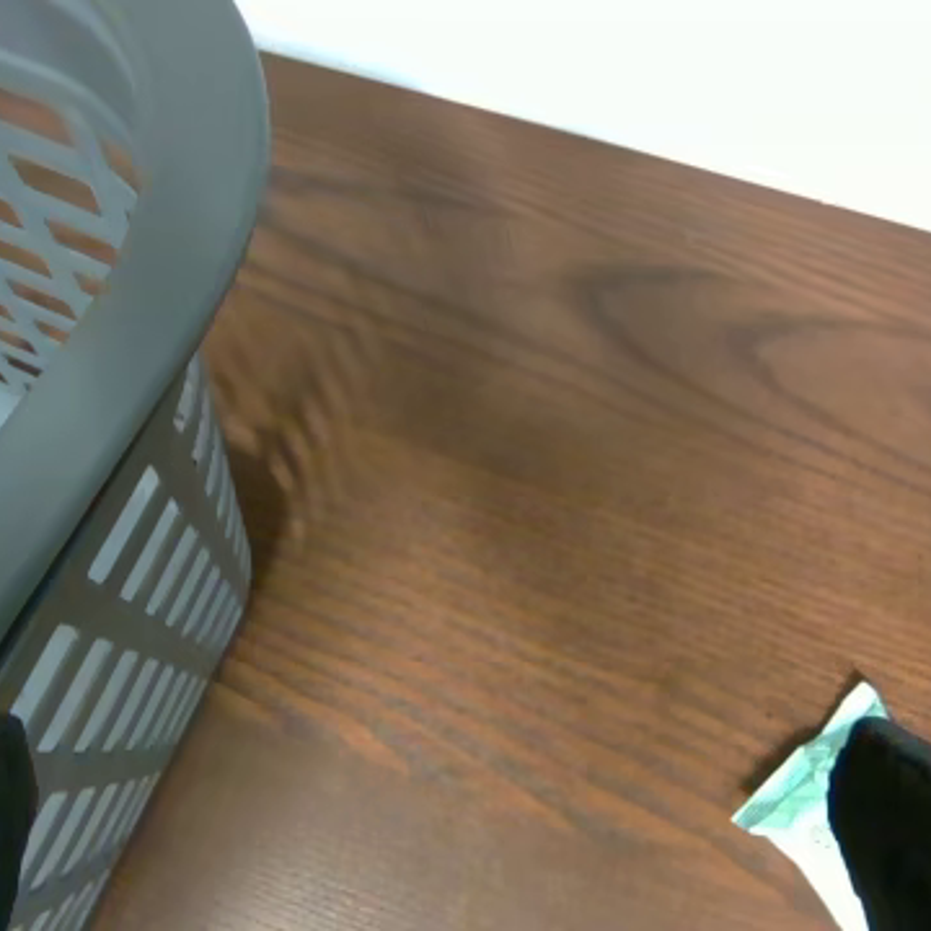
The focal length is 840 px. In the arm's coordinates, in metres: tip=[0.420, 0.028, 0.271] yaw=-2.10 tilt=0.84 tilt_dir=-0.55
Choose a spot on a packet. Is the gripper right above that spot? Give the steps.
Packet: at (779, 815)
Going straight down, the gripper lands at: (402, 794)
Gap right in the image ≈ 0.160 m
Gap up in the image ≈ -0.007 m
Image right, in the arm's axes = (cos(yaw), sin(yaw)) = (cos(-2.10), sin(-2.10)) = (-0.505, -0.863)
Image up, in the arm's axes = (-sin(yaw), cos(yaw)) = (0.863, -0.505)
Move = gap right × image right + gap up × image up = 0.160 × (-0.505, -0.863) + (-0.007) × (0.863, -0.505) = (-0.087, -0.135) m
New position = tip + move = (0.420, 0.028) + (-0.087, -0.135) = (0.333, -0.107) m
Distance to move = √((-0.087)² + (-0.135)²) = 0.161 m
Lined up (within 0.02 m)? 0.161 ≥ 0.02, so no
